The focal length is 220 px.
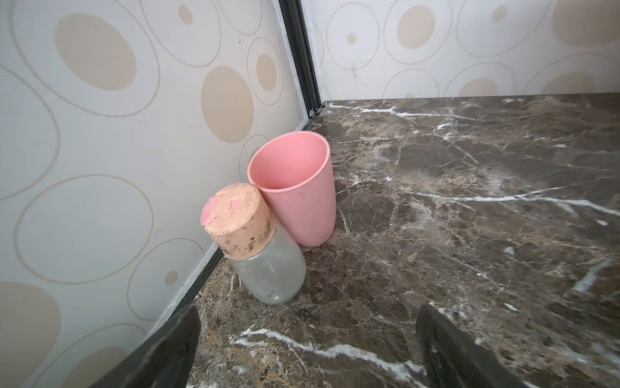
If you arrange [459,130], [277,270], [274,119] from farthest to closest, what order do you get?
[274,119] > [459,130] > [277,270]

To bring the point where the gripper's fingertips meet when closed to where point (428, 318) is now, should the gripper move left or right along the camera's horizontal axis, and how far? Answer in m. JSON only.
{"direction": "right", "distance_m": 0.049}

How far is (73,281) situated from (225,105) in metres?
0.261

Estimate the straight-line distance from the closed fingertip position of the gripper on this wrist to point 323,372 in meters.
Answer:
0.119

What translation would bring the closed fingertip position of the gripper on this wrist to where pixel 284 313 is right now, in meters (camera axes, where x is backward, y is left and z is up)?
(-0.119, 0.023, -0.061)

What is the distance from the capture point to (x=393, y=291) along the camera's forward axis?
0.662 ft

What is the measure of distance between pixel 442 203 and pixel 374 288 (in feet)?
0.405

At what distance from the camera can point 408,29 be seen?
0.372 metres

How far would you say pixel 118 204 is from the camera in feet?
0.768

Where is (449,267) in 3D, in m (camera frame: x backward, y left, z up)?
(-0.203, -0.132, -0.065)

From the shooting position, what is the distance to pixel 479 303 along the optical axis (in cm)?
17.9

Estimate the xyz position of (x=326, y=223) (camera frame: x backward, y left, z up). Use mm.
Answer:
(-230, -21, -30)

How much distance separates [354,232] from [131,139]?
26.5cm

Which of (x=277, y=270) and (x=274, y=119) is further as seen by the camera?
(x=274, y=119)

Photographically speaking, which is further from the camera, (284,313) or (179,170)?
(179,170)

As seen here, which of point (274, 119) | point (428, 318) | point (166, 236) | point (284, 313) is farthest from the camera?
point (274, 119)

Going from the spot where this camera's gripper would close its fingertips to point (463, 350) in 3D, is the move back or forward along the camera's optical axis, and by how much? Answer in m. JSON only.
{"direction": "back", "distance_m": 0.026}

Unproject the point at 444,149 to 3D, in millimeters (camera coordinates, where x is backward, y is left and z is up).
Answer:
(-300, -190, 57)

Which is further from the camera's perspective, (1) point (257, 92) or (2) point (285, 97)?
(2) point (285, 97)

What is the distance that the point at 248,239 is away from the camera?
0.520ft

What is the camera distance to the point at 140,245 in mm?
259

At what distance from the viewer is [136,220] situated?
0.823 feet

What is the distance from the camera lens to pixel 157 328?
285 millimetres

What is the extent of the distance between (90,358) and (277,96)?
441mm

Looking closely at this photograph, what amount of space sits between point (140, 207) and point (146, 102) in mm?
112

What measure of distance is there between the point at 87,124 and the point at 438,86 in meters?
0.513

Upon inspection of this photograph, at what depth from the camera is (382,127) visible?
1.209ft
